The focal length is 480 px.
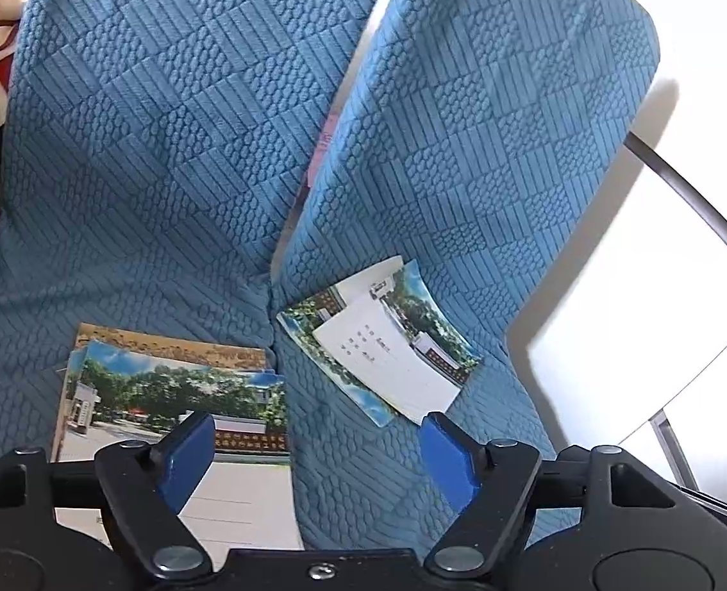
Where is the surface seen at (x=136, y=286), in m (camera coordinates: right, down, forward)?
(-0.238, -0.010, 0.467)

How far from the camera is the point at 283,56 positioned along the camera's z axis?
44.1 cm

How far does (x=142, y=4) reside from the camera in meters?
0.374

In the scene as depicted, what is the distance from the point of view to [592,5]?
437mm

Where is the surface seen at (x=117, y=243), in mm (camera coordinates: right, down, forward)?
(-282, -62, 503)

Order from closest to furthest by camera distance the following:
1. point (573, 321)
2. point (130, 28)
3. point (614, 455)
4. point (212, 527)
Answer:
1. point (614, 455)
2. point (212, 527)
3. point (130, 28)
4. point (573, 321)

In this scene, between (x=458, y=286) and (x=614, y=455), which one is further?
(x=458, y=286)

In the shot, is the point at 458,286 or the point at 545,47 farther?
the point at 458,286

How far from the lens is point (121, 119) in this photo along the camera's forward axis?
1.441 ft

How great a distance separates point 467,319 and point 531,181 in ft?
0.728

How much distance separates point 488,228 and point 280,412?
14.22 inches

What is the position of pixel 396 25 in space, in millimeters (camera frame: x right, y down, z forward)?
(36, -258, 411)

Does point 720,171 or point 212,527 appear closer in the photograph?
point 212,527

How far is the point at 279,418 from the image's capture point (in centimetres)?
38.5

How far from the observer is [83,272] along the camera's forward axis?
0.447 meters

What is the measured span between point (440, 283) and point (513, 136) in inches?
9.12

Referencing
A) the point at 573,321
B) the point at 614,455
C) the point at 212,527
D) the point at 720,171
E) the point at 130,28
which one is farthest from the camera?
the point at 573,321

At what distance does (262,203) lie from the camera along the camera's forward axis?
20.86 inches

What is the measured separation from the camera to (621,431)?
59.9cm

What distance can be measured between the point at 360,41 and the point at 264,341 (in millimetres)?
335

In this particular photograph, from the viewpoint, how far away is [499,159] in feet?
1.760

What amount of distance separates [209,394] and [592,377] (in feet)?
1.819

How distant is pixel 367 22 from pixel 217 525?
0.477m
